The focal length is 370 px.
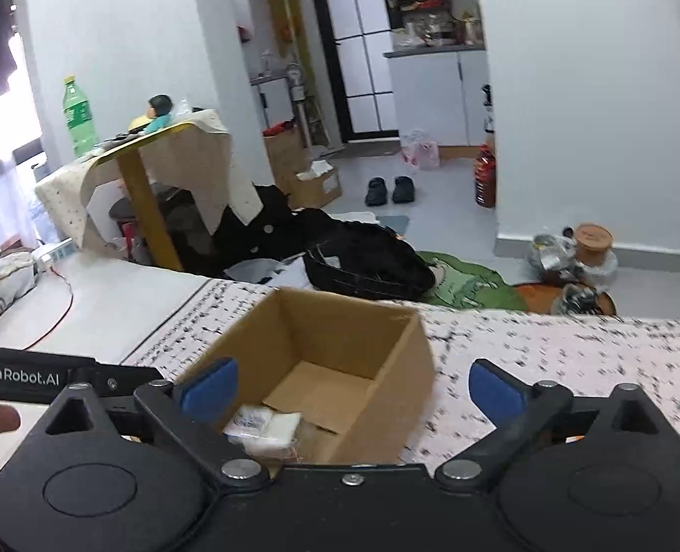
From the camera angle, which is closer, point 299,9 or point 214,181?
point 214,181

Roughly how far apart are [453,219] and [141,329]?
140.1 centimetres

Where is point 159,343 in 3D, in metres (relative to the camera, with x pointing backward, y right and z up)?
(-0.491, -0.260, -0.098)

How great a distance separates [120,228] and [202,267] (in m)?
0.440

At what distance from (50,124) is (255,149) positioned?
1036 millimetres

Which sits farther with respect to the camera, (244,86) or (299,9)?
(299,9)

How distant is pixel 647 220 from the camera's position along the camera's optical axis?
961mm

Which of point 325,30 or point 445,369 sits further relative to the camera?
point 325,30

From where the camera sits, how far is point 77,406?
2.81 inches

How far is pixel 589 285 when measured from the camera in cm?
101.1

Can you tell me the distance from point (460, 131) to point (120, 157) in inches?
80.83

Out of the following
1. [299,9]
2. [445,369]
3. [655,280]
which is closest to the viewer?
[445,369]

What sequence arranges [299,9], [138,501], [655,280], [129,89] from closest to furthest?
1. [138,501]
2. [655,280]
3. [129,89]
4. [299,9]

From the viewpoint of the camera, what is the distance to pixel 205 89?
1467mm

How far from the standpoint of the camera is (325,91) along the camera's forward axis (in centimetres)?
297.4

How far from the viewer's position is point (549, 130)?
100.7 centimetres

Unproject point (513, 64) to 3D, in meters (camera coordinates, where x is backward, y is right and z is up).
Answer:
(-0.945, 0.535, 0.661)

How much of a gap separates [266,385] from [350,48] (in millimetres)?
3085

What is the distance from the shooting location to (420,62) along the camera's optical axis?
2.103 meters

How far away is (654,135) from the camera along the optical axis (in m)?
0.808

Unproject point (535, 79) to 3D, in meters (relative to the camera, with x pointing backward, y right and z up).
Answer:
(-0.936, 0.603, 0.613)

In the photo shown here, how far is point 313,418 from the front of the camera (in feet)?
1.084

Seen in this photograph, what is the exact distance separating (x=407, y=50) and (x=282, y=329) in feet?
7.641
